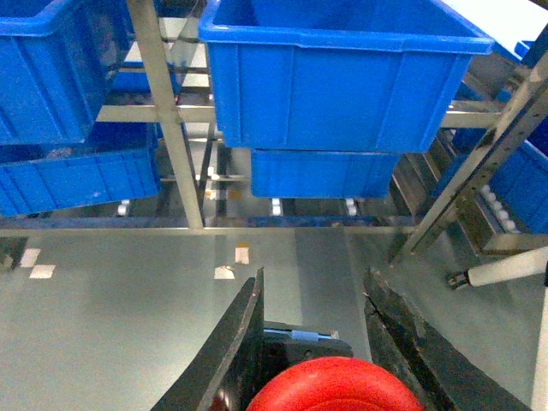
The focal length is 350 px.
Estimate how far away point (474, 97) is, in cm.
75.6
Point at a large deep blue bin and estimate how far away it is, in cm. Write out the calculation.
Position in the image: (284, 173)
Opposite edges: (252, 173), (391, 176)
Size in the image = sqrt((391 - 252)^2 + (176 - 173)^2) = 139 px
True size: about 40.0 cm
Distance from the camera = focal length * true size / size in the image = 350 * 40.0 / 139 = 100.7 cm
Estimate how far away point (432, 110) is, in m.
0.483
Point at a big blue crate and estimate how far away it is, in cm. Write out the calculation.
Position in the image: (320, 74)
Opposite edges: (212, 76), (462, 76)
Size in the image = 462 - 212 = 250 px
True size: about 32.5 cm
Distance from the camera = focal length * true size / size in the image = 350 * 32.5 / 250 = 45.5 cm
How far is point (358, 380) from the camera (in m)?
0.070
